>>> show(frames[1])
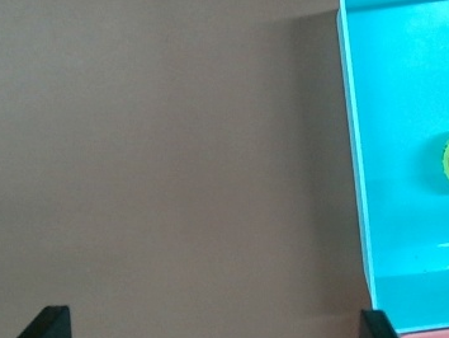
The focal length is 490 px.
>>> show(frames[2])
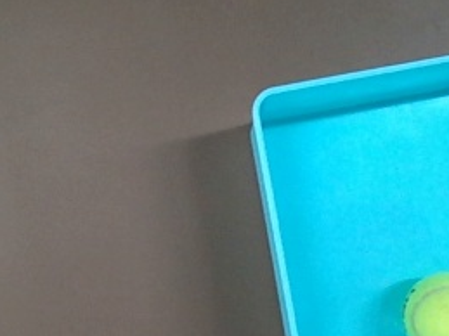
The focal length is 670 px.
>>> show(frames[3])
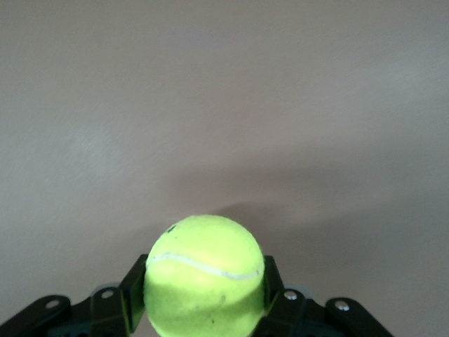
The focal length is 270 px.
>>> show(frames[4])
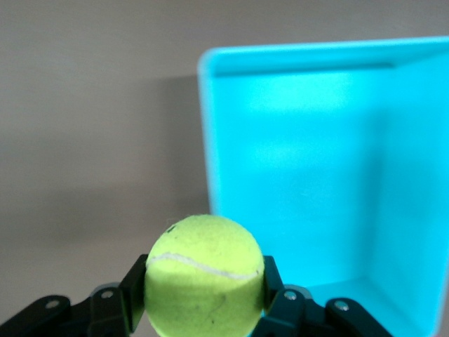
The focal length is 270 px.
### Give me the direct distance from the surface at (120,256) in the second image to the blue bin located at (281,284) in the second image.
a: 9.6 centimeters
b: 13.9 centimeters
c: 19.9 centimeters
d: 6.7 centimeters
b: 13.9 centimeters

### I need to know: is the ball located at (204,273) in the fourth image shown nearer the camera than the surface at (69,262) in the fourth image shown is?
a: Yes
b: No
a: Yes

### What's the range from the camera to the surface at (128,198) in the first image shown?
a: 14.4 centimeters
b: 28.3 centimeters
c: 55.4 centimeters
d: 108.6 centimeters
c: 55.4 centimeters

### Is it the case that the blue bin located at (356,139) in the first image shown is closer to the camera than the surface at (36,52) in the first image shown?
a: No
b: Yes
b: Yes

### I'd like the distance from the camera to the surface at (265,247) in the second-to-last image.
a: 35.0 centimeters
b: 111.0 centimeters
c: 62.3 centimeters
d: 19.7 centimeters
d: 19.7 centimeters

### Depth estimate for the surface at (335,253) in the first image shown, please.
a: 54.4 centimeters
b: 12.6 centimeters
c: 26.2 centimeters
a: 54.4 centimeters

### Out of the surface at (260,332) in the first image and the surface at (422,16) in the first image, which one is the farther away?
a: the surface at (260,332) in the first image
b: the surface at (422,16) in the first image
a: the surface at (260,332) in the first image

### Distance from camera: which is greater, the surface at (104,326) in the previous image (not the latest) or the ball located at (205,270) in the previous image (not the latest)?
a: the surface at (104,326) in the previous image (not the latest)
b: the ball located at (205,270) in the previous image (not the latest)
b: the ball located at (205,270) in the previous image (not the latest)

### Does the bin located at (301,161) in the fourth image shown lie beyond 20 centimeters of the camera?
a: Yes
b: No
a: Yes

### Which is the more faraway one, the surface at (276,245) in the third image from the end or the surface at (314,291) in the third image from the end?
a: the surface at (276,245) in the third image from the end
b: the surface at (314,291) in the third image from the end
b: the surface at (314,291) in the third image from the end

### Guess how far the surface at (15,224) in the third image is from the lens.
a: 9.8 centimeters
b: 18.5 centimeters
b: 18.5 centimeters

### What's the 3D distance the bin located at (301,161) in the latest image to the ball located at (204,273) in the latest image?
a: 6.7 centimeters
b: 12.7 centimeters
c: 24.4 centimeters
c: 24.4 centimeters

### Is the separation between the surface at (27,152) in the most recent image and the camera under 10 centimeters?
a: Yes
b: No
b: No

